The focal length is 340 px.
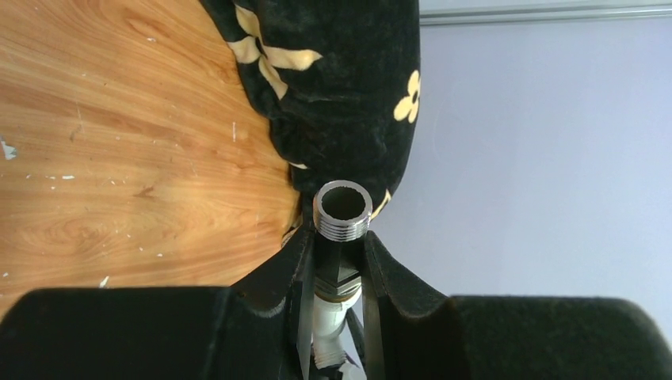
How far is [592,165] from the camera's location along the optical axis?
2.395 ft

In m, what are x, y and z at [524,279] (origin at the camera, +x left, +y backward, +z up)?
(-0.403, -0.752, -0.191)

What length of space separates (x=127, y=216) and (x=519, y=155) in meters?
0.762

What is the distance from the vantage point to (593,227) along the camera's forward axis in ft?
2.366

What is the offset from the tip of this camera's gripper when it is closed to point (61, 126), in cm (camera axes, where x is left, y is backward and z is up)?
(21.5, -11.0, 7.0)

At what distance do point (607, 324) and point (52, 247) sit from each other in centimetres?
34.1

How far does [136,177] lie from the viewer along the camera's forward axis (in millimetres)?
327

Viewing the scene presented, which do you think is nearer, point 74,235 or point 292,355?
point 292,355

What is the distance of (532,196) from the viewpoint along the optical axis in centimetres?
75.8

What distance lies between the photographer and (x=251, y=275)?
3.60 inches

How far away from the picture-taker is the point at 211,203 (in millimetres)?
435

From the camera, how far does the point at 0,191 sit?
0.229 metres

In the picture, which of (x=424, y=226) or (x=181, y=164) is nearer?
(x=181, y=164)

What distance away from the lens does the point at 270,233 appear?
0.587m

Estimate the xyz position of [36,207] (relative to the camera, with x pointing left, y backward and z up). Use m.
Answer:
(0.226, -0.249, -0.011)

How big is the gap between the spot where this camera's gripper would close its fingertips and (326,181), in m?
0.463

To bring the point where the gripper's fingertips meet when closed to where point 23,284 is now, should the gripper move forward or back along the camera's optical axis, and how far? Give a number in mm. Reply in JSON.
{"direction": "forward", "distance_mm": 97}

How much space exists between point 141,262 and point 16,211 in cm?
12.1

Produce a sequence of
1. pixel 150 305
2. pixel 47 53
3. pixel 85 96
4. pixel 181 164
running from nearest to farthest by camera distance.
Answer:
pixel 150 305 → pixel 47 53 → pixel 85 96 → pixel 181 164

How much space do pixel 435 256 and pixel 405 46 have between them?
0.505 meters

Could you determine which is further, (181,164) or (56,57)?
(181,164)

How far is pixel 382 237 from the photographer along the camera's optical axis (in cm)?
84.5

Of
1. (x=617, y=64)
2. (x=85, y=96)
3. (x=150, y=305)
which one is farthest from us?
(x=617, y=64)

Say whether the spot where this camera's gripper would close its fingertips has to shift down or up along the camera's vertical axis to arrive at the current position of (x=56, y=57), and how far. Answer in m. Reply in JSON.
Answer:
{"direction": "up", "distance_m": 0.120}

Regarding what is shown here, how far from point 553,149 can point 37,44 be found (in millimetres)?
857

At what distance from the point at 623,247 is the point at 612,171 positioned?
0.161m

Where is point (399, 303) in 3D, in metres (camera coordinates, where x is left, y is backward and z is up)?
(-0.012, -0.071, -0.023)
